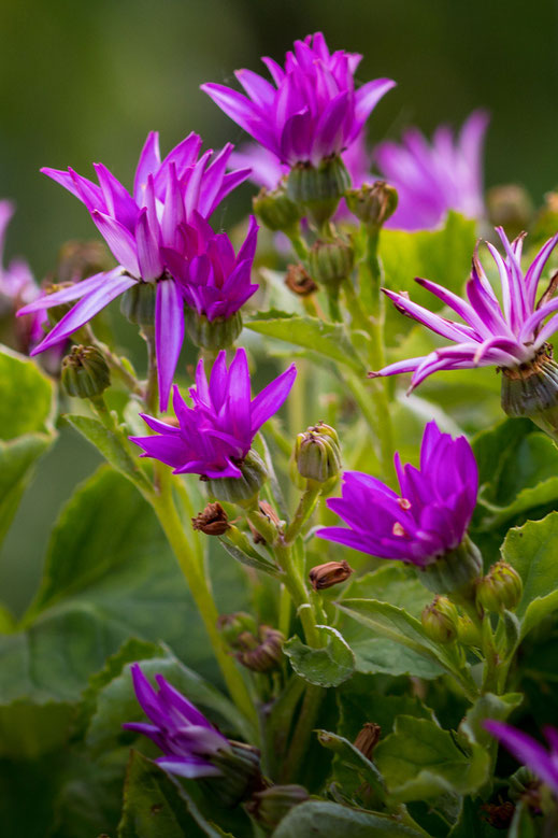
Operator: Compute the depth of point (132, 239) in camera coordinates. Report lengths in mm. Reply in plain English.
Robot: Close to 252 millimeters.
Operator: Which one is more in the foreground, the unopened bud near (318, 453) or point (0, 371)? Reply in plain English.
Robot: Looks like the unopened bud near (318, 453).
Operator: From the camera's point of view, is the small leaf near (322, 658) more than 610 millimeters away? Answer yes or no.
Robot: no
